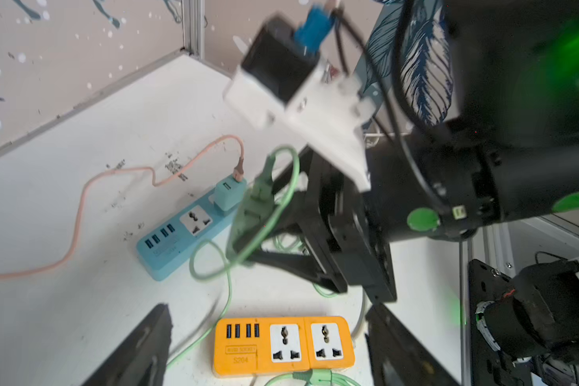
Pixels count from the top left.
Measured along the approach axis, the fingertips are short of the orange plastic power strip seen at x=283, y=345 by 117 millimetres.
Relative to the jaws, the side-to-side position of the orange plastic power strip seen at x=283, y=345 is 19 millimetres to the right.
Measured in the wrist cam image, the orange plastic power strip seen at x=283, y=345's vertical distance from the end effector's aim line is 216 millimetres down.
